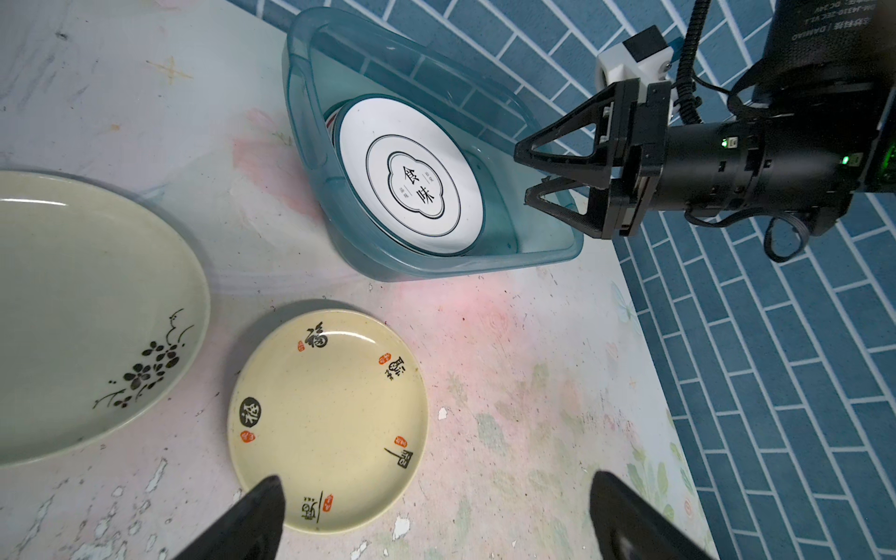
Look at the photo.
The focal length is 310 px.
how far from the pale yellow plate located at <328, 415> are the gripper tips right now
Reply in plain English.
The pale yellow plate located at <328, 415> is located 7.0 inches from the end effector's fingertips.
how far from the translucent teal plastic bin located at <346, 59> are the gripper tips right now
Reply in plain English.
The translucent teal plastic bin is located 17.7 inches from the end effector's fingertips.
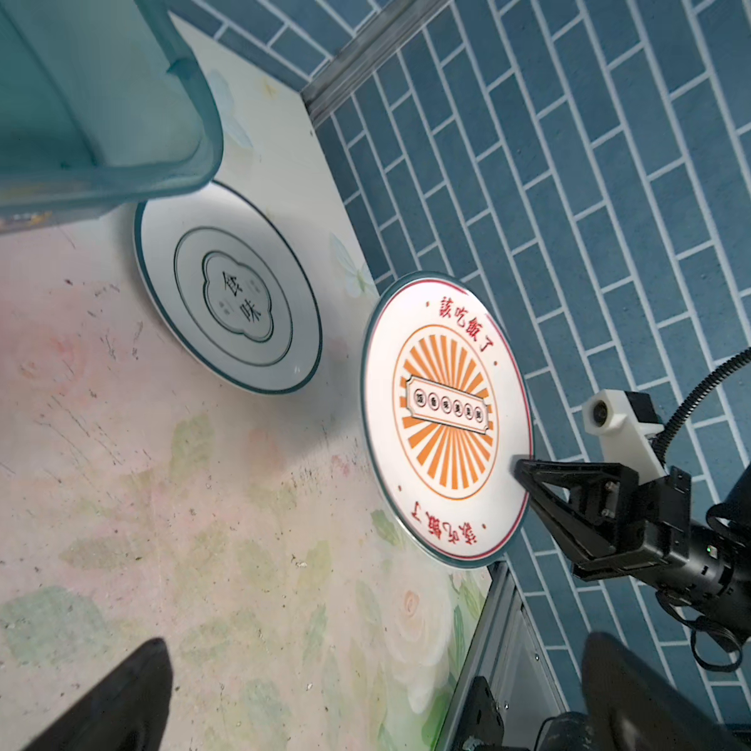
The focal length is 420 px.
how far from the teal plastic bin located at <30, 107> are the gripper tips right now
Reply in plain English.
The teal plastic bin is located 13.7 inches from the end effector's fingertips.
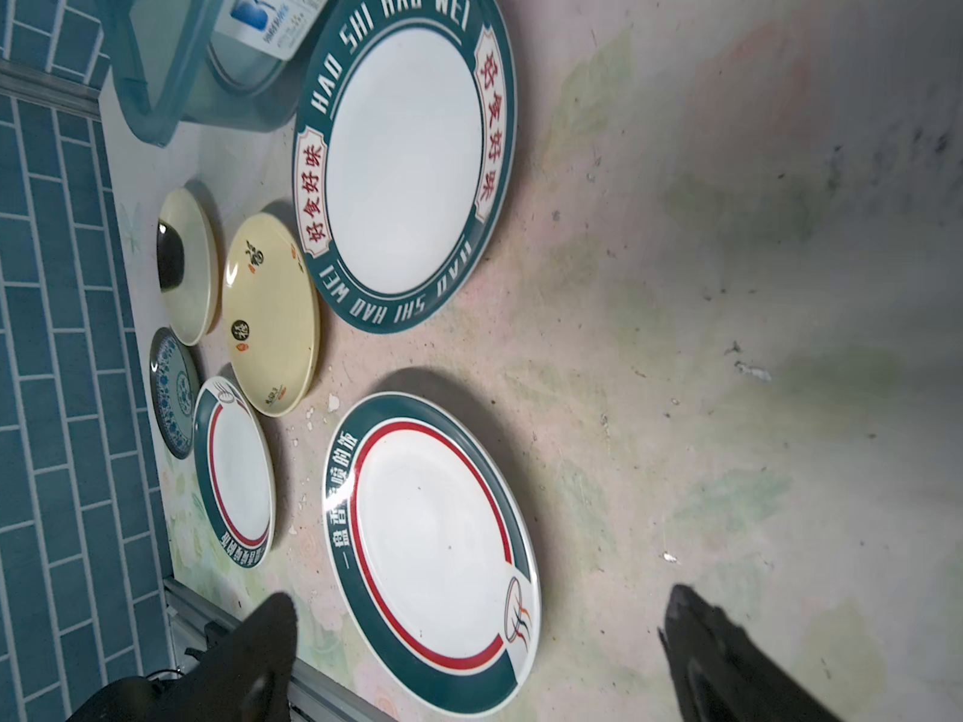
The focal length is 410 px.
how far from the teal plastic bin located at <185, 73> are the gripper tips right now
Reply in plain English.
The teal plastic bin is located 11.6 inches from the end effector's fingertips.
